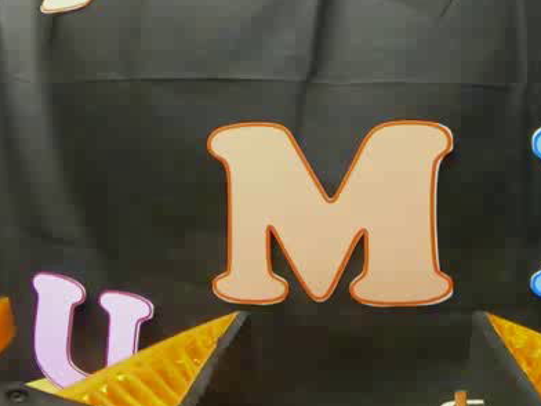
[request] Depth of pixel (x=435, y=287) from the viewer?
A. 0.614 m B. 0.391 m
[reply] A
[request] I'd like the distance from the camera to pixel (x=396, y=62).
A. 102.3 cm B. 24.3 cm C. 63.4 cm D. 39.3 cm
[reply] C
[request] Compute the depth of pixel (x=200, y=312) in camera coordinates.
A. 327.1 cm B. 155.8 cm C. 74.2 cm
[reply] C
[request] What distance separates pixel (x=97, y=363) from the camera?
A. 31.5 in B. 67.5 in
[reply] A
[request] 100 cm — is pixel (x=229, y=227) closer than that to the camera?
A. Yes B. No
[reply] A
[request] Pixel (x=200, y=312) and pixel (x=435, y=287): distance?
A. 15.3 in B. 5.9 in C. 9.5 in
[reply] A
